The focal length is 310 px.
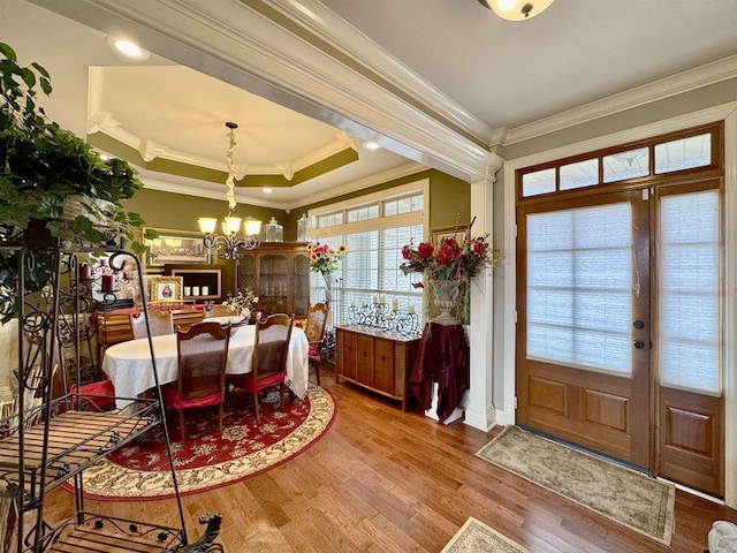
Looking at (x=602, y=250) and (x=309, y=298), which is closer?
(x=602, y=250)

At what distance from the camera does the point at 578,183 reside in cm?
260

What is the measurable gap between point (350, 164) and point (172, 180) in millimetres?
2680

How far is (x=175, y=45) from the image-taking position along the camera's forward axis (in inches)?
49.8

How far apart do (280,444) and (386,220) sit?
9.42 ft

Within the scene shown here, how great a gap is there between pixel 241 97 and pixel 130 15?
176 cm

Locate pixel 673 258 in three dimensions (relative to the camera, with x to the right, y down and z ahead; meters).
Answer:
(2.15, -0.13, 2.19)

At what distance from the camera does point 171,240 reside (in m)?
4.66

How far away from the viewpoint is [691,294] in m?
2.13

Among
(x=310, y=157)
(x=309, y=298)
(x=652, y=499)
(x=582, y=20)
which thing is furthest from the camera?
(x=309, y=298)

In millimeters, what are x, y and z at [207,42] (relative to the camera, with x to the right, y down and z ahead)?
(-672, -980, 1297)

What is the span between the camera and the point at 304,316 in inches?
207

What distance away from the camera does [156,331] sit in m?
3.33

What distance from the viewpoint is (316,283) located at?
544 centimetres

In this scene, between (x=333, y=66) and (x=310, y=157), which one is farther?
(x=310, y=157)

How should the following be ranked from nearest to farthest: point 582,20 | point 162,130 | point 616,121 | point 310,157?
point 582,20
point 616,121
point 162,130
point 310,157

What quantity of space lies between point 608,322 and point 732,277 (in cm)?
73

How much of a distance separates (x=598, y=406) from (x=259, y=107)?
3918 mm

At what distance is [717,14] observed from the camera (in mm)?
1613

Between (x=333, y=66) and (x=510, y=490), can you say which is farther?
(x=510, y=490)

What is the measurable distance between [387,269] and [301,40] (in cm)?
295

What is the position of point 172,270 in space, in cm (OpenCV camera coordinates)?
(-291, -9, 459)

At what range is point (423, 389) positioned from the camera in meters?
3.17
